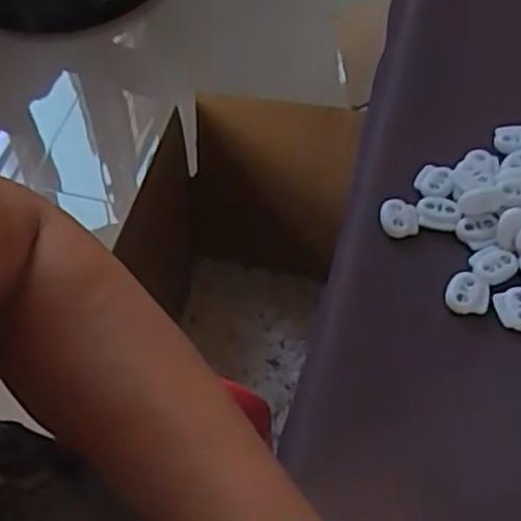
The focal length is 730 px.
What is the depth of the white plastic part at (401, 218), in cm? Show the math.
Opposite edges: (399, 198), (399, 239)
Real size ≈ 2.1 cm
Apparent size = 239 - 198 = 41 px
Distance = focal length * real size / apparent size = 730 * 2.1 / 41 = 37.4 cm
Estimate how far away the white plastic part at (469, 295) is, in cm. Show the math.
Opposite edges: (444, 293), (490, 293)
Real size ≈ 2.2 cm
Apparent size = 490 - 444 = 46 px
Distance = focal length * real size / apparent size = 730 * 2.2 / 46 = 34.9 cm
